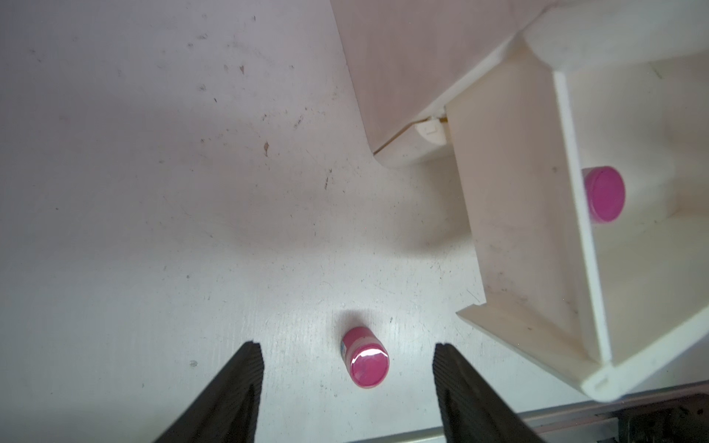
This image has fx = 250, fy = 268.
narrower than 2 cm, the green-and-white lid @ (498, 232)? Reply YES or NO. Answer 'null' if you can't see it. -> null
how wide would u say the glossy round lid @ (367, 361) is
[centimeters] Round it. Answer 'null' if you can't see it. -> 3 cm
